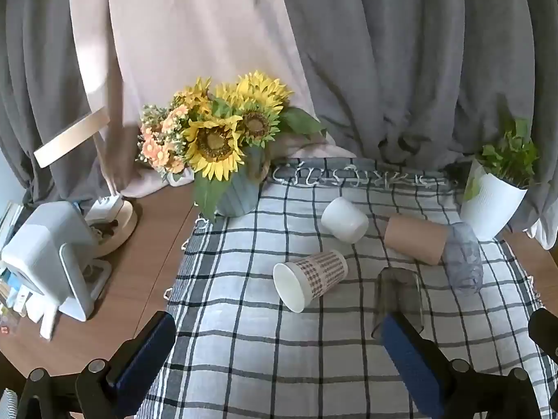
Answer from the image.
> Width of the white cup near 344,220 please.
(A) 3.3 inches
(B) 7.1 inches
A
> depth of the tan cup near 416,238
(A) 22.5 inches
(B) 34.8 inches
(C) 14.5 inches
C
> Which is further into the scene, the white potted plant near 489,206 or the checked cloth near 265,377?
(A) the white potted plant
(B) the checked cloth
A
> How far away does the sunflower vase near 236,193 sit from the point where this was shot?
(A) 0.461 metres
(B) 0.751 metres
A
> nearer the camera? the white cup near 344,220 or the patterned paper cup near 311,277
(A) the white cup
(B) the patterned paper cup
B
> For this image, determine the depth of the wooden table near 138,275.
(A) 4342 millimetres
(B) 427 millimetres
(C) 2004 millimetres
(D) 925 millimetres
B
